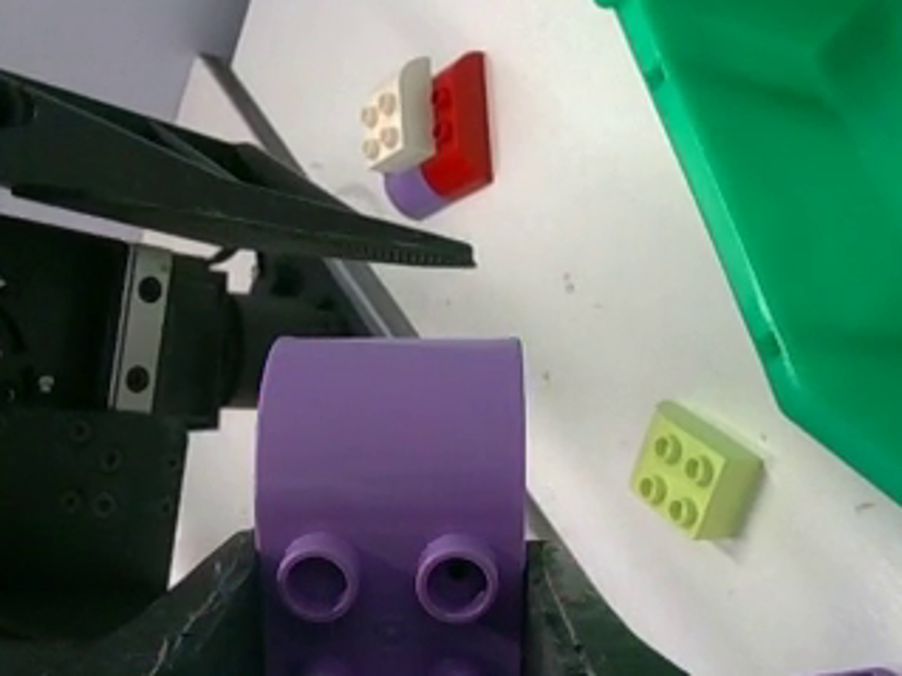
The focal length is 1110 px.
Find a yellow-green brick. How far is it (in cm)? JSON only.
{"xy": [694, 476], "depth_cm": 38.6}
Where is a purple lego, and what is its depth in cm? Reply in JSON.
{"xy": [394, 550], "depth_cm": 13.5}
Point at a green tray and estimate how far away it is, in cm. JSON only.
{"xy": [815, 103], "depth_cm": 34.7}
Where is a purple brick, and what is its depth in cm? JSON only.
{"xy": [405, 188], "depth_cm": 54.2}
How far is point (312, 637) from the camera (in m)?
0.137
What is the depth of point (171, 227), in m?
0.205
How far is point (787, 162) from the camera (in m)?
0.320
